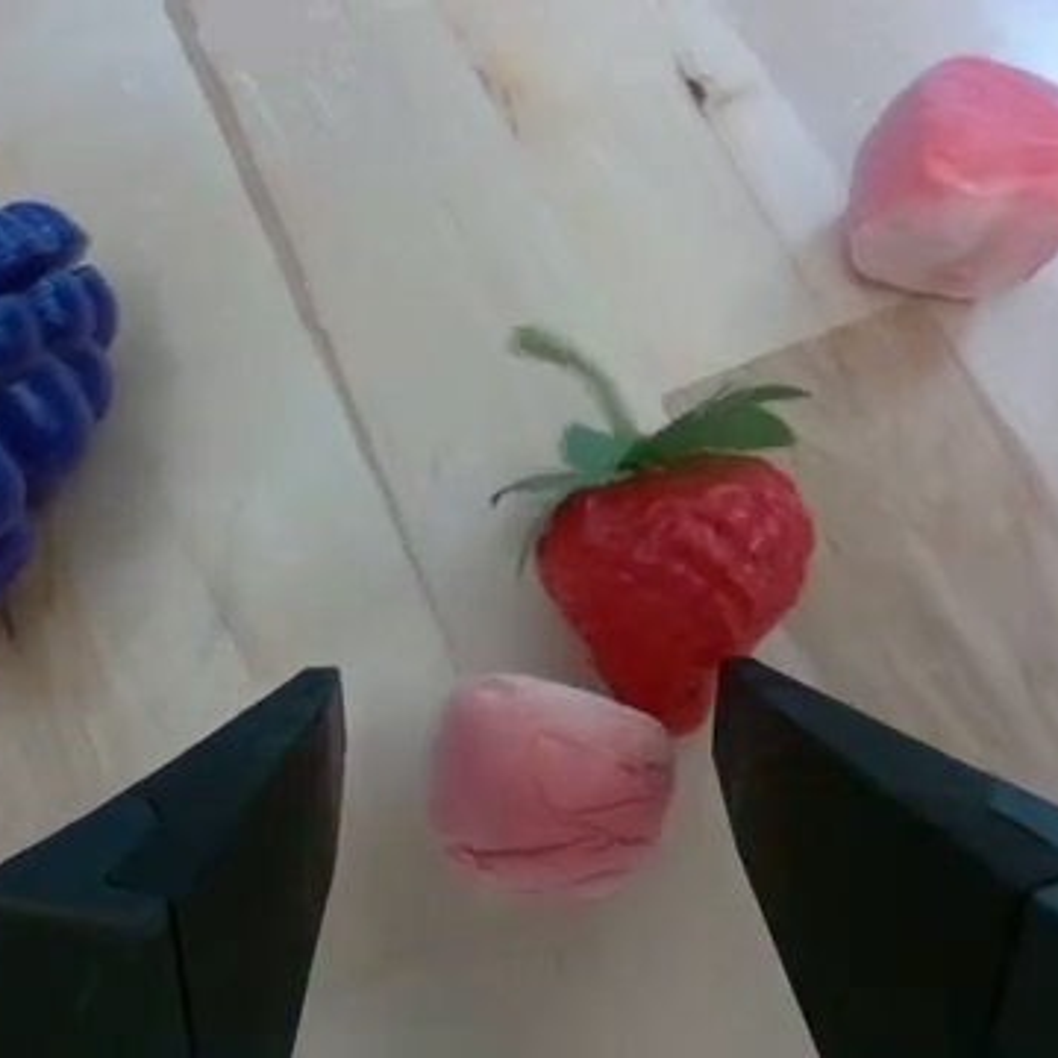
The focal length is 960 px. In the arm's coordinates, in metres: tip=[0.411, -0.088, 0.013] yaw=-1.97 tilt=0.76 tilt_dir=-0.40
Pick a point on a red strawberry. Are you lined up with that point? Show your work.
Red strawberry: at (668, 551)
Where the gripper would land if lowered vertically: (522, 705)
Gap right in the picture ~ 0.016 m
Gap up in the picture ~ 0.014 m
Picture right, in the arm's axes = (cos(yaw), sin(yaw)) = (cos(-1.97), sin(-1.97)) = (-0.389, -0.921)
Picture up, in the arm's axes = (-sin(yaw), cos(yaw)) = (0.921, -0.389)
Move = gap right * picture right + gap up * picture up = 0.016 * (-0.389, -0.921) + 0.014 * (0.921, -0.389) = (0.007, -0.020) m
New position = tip + move = (0.411, -0.088) + (0.007, -0.020) = (0.418, -0.108) m
Distance to move = sqrt(0.007**2 + (-0.020)**2) = 0.021 m
Lined up (within 0.02 m)? 0.021 >= 0.02, so no
